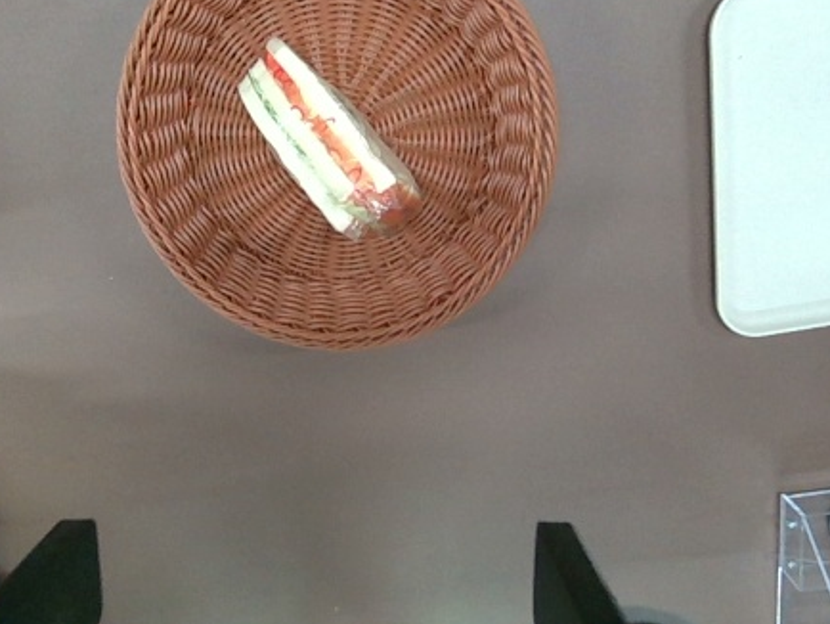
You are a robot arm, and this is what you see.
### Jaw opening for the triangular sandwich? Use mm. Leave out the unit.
55

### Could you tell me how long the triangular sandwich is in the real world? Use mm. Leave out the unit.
151

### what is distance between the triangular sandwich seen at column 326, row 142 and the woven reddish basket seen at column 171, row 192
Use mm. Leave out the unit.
139

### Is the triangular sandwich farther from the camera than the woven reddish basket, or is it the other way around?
woven reddish basket

